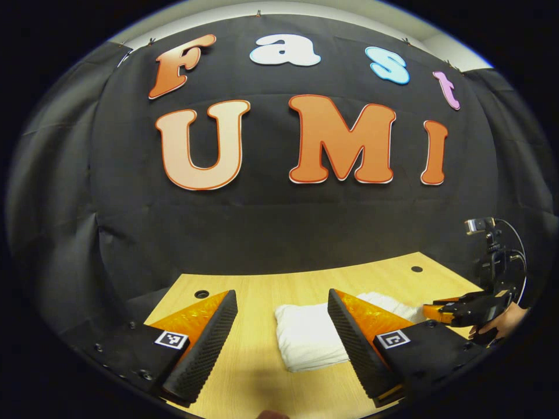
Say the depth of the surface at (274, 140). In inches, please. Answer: Around 17.3 inches.
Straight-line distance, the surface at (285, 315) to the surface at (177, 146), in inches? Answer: They're about 21.3 inches apart.
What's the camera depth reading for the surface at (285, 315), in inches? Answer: Approximately 14.2 inches.
